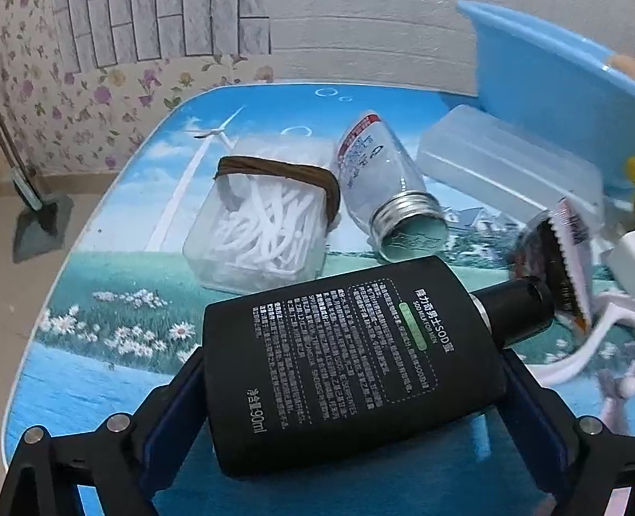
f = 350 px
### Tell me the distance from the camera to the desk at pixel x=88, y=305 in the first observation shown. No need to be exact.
about 14 centimetres

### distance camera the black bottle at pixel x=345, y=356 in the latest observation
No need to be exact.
about 10 centimetres

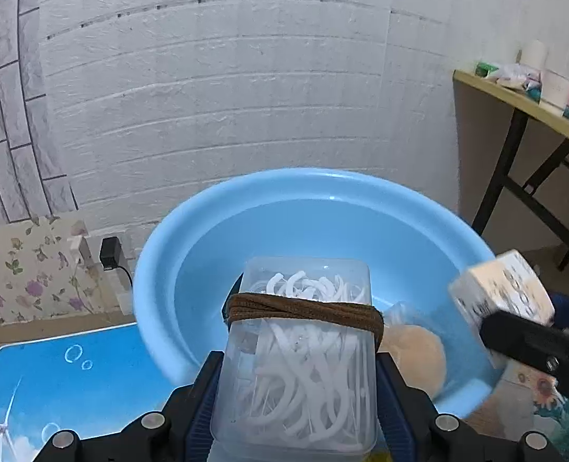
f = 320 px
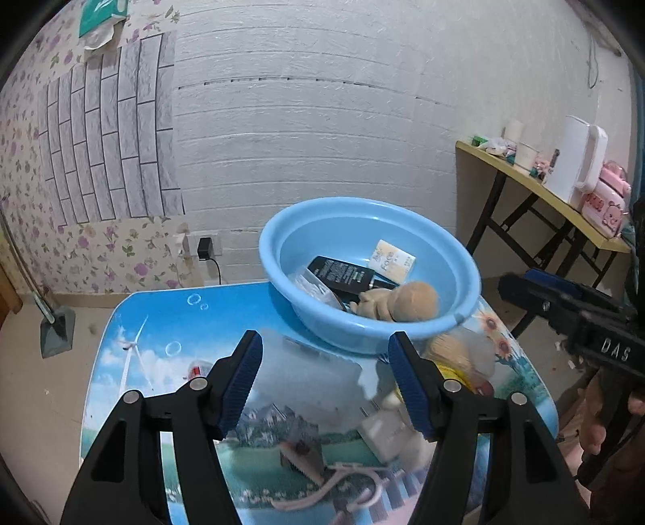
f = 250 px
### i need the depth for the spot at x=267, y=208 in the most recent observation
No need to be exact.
about 74 centimetres

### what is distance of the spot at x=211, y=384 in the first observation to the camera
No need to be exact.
about 9 centimetres

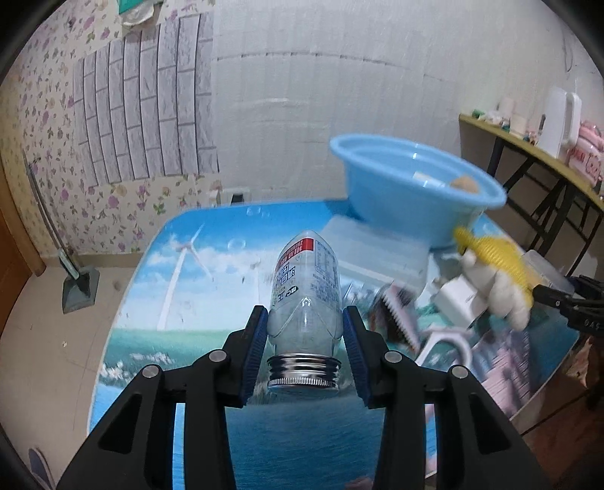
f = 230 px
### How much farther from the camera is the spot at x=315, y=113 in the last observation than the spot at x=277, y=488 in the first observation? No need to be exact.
55 centimetres

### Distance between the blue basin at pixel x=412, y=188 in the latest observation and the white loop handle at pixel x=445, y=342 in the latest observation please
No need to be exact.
about 14 centimetres

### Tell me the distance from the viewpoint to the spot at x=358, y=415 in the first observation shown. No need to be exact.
about 9 centimetres

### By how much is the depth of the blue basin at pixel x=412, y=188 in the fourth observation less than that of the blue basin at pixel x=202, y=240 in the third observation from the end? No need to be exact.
6 centimetres

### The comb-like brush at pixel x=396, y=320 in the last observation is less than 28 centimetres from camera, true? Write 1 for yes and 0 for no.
1

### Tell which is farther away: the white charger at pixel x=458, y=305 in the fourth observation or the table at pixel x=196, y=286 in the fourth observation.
the table

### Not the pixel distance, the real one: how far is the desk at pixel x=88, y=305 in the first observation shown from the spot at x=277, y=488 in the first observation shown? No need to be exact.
about 12 centimetres

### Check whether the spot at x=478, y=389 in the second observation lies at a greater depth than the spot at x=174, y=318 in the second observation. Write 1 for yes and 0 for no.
0

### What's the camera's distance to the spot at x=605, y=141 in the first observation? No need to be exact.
about 16 centimetres

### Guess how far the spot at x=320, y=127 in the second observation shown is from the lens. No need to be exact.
about 67 centimetres

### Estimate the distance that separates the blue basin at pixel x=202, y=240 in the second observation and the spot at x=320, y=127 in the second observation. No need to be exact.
about 50 centimetres

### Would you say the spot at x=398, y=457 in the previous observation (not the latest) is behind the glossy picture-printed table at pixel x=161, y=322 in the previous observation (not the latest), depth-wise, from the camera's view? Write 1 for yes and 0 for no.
0

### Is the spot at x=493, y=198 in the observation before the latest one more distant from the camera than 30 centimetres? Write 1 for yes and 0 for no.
1

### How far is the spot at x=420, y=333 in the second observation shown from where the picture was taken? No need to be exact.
about 14 centimetres

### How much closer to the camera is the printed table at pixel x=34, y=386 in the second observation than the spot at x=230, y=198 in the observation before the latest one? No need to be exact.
50 centimetres

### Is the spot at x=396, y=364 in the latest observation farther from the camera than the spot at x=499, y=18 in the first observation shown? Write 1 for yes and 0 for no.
0

